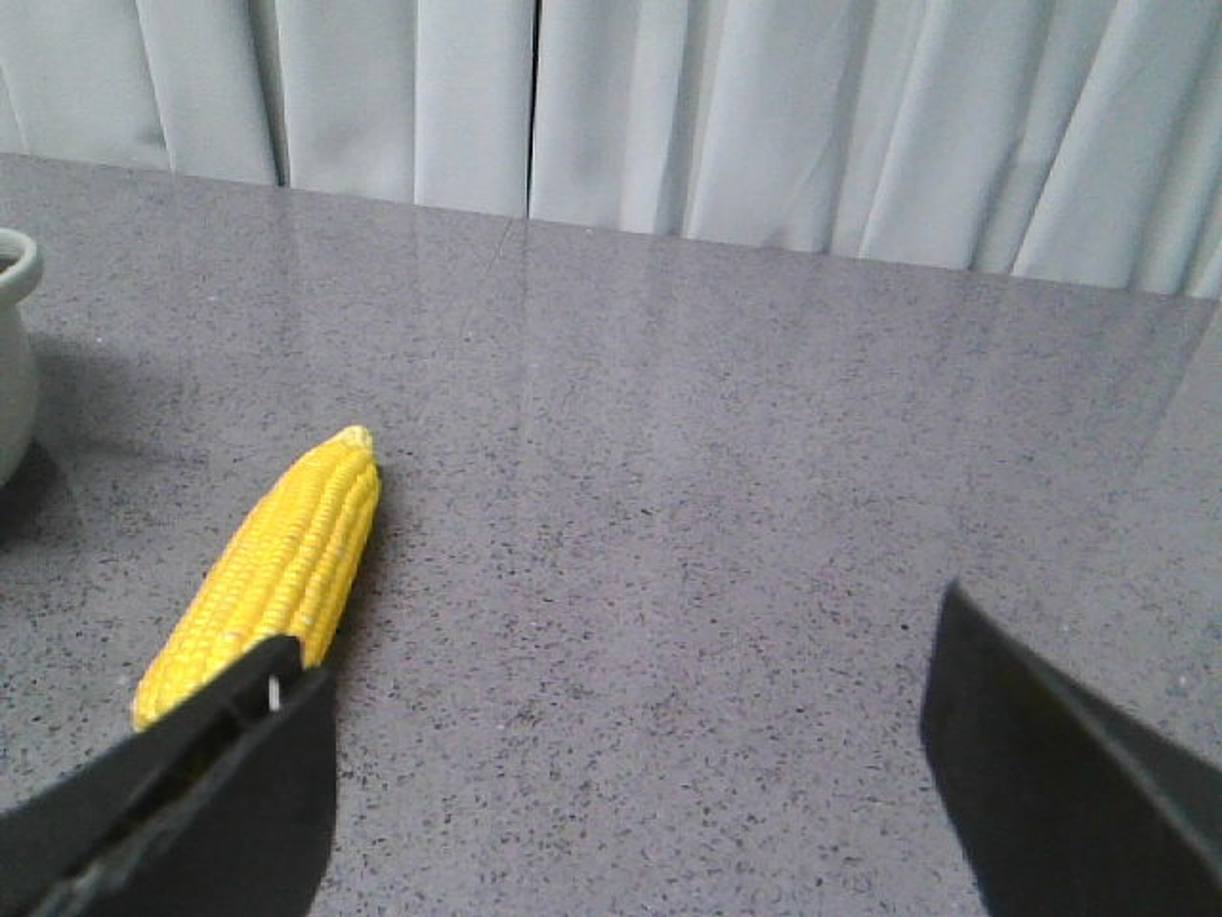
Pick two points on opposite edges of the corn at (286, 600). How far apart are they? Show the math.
Physical size ≈ 4.7 cm
Opposite edges: (220, 558), (333, 630)
Apparent size = sqrt((333 - 220)^2 + (630 - 558)^2) = 134 px
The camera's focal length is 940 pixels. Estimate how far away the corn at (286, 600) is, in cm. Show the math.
Distance from the camera = focal length * physical size / apparent size = 940 * 4.7 / 134 = 33.0 cm
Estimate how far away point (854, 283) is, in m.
0.717
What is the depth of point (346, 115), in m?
0.727
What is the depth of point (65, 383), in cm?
50.0
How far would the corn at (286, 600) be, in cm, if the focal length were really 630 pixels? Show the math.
Distance from the camera = focal length * physical size / apparent size = 630 * 4.7 / 134 = 22.1 cm
